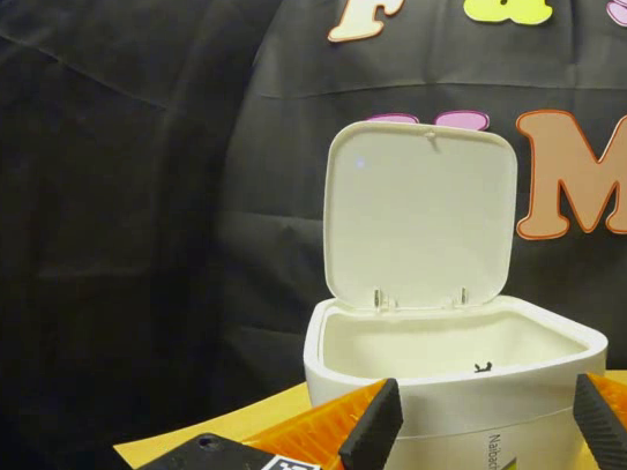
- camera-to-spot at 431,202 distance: 32.0 cm
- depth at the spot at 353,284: 33.8 cm
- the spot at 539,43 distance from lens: 59.1 cm
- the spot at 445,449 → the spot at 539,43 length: 86.4 cm
